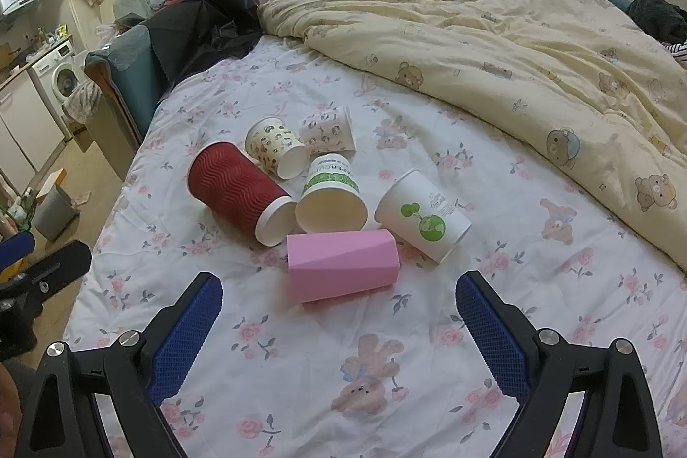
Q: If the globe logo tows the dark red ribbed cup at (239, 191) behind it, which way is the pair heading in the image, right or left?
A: Right.
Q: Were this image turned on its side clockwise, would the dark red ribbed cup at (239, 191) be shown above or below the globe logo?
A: Above.
